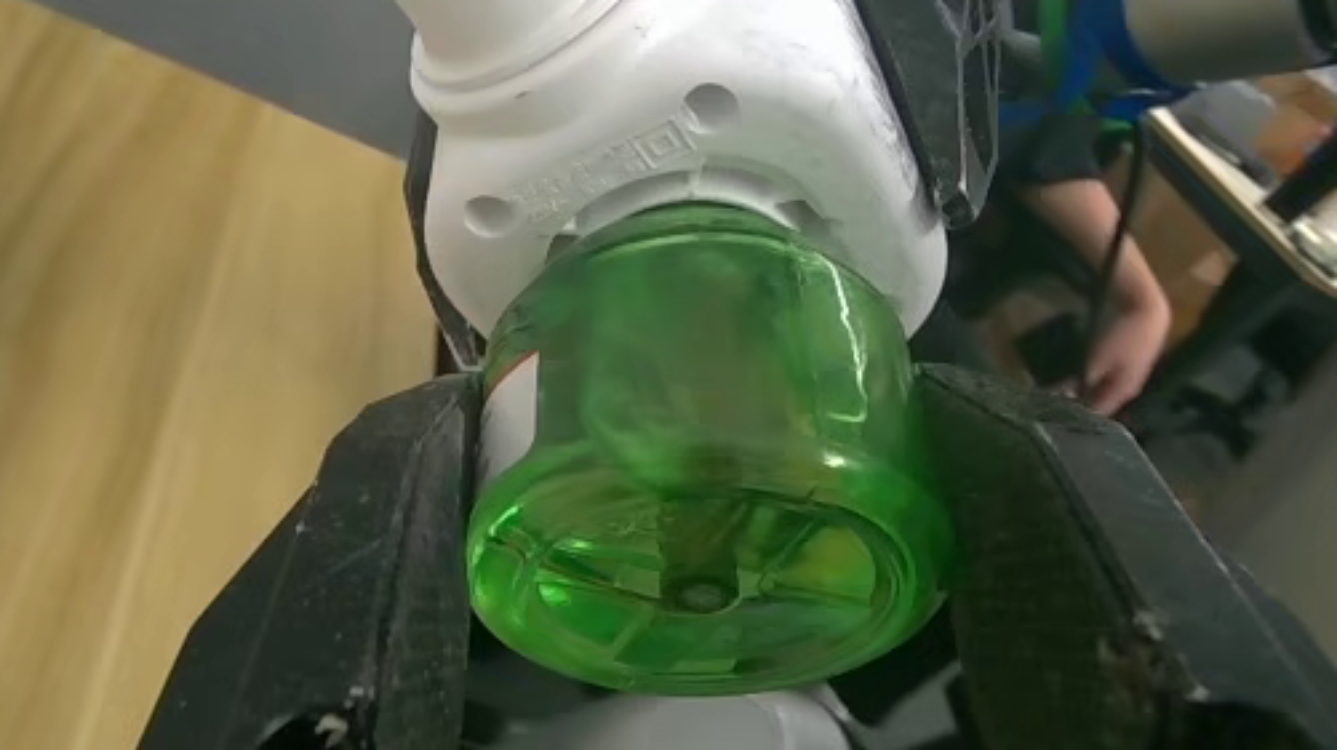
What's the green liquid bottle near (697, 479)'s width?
To grasp the green liquid bottle near (697, 479), the gripper must open about 0.036 metres.
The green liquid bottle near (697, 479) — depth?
Looking through the camera, the green liquid bottle near (697, 479) is about 0.080 metres away.
